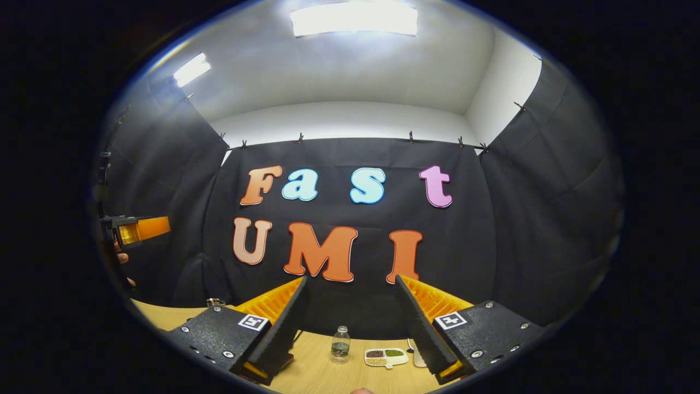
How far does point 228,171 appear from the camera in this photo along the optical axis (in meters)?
1.053

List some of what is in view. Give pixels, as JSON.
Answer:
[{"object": "small water bottle", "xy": [339, 343]}, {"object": "wooden table", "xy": [317, 372]}, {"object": "glass", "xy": [215, 301]}]

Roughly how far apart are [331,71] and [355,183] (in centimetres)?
241.1

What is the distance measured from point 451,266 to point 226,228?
1.264 metres

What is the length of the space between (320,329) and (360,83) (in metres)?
3.306

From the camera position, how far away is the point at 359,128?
2460mm

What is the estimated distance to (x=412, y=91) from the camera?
2.280 meters

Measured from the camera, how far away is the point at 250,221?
2.831ft

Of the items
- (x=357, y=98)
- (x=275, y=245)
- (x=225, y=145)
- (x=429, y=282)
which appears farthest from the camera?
(x=357, y=98)

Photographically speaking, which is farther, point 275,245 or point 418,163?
point 418,163

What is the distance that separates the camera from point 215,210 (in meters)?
0.877

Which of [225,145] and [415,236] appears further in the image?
[225,145]

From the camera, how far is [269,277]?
0.737 metres

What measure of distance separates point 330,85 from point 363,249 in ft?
9.498

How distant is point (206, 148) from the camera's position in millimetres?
988

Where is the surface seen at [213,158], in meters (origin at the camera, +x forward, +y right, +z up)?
(1.057, -1.109, 0.386)

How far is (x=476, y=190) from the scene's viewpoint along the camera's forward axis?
2.778ft

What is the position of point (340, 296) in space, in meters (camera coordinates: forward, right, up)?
(0.688, -0.046, -0.488)
